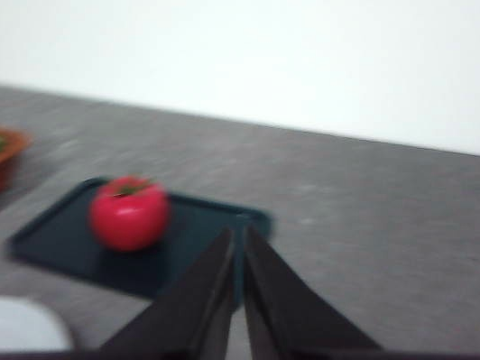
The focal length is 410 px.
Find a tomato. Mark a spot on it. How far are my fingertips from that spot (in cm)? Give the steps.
Where the fingertips would meet: pixel (239, 239), depth ≈ 12.3 cm
Tomato: pixel (128, 212), depth ≈ 40.8 cm
Ahead = object depth - fingertip depth = 40.8 - 12.3 = 28.5 cm
Right of the fingertips ≈ -10.9 cm
Down from the fingertips ≈ 4.1 cm
Straight-line distance = √(ahead² + right² + down²) = √(28.5² + (-10.9)² + 4.1²) = 30.8 cm
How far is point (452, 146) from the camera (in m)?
0.69
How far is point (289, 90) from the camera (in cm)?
73.0
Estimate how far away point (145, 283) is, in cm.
39.8
